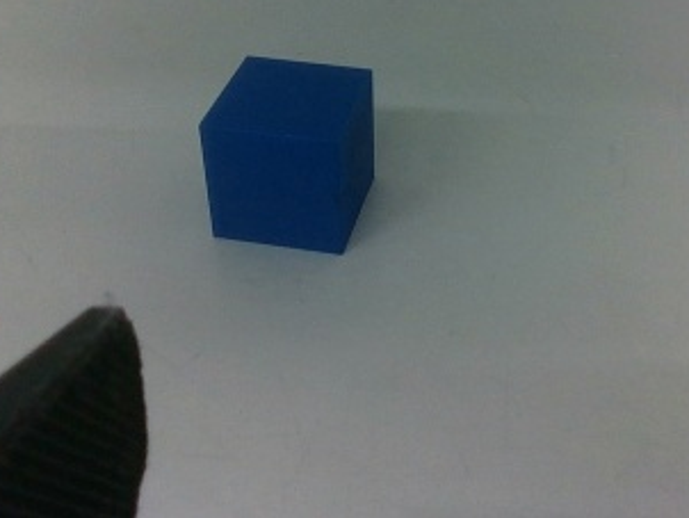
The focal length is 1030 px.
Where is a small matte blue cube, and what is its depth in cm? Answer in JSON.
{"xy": [284, 154], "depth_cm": 35.7}
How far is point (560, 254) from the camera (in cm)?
39.2
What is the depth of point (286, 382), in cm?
33.8
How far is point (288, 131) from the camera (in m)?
0.353
